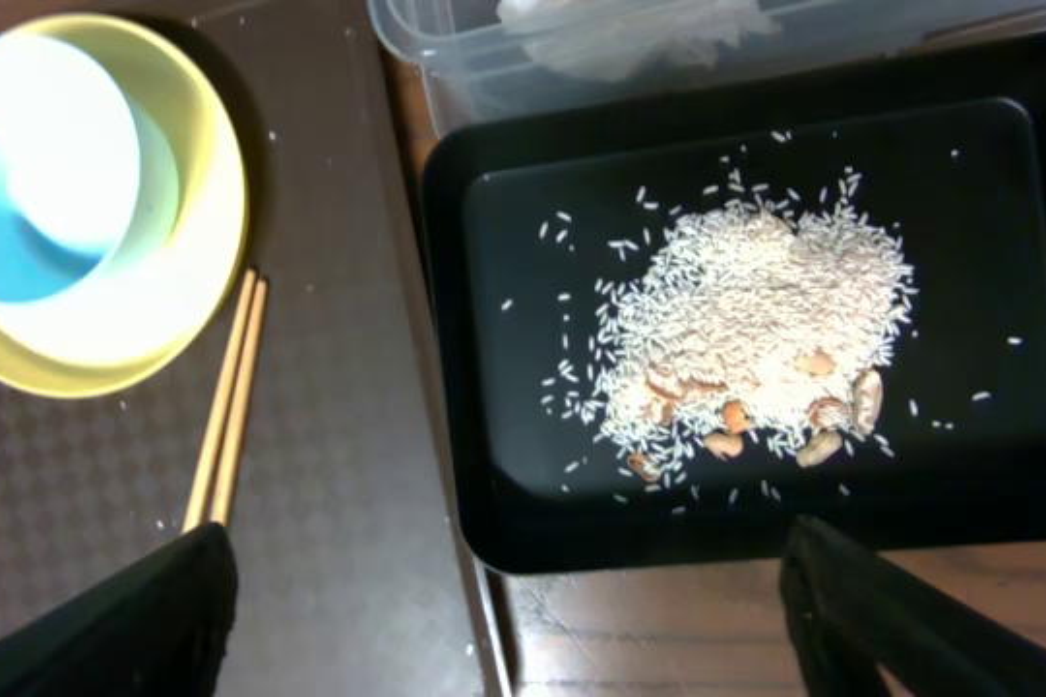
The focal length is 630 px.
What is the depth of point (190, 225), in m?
0.311
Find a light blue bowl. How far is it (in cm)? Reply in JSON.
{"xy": [22, 142], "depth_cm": 31.4}
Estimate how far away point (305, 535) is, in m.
0.308
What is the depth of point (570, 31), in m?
0.219
